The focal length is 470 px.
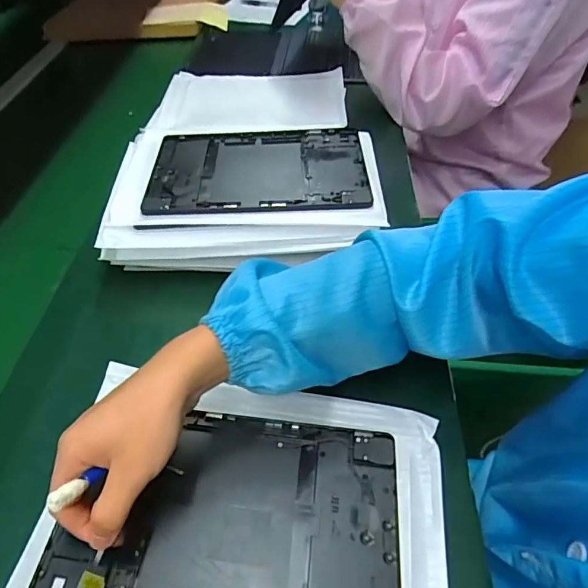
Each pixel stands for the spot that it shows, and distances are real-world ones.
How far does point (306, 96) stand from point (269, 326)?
61.1cm

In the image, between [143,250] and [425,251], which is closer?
[425,251]

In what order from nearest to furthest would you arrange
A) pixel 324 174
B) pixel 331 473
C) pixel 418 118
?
pixel 331 473
pixel 324 174
pixel 418 118

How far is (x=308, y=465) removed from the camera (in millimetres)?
358

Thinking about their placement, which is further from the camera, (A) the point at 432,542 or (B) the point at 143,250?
(B) the point at 143,250

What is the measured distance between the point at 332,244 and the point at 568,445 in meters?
0.253

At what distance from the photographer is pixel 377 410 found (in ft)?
1.267

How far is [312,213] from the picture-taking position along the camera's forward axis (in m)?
0.468

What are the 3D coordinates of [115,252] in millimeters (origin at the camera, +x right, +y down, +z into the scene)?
(-177, -41, 455)

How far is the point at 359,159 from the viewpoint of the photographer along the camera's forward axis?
0.539 meters

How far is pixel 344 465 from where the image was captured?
14.09 inches

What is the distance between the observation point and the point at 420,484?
0.351 metres

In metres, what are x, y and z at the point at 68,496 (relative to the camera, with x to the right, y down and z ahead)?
(-0.132, 0.118, 0.263)

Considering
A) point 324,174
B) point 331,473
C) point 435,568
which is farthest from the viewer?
point 324,174

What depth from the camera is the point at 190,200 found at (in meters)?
0.488

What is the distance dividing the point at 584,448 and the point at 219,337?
281 millimetres

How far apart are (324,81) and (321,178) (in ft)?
1.153

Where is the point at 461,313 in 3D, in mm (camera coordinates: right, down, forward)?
(121, 14, 358)

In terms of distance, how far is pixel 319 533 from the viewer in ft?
1.059

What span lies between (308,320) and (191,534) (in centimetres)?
17.0

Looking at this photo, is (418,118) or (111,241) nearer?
(111,241)

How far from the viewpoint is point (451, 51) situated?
0.656m

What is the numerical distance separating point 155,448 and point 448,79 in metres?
0.589
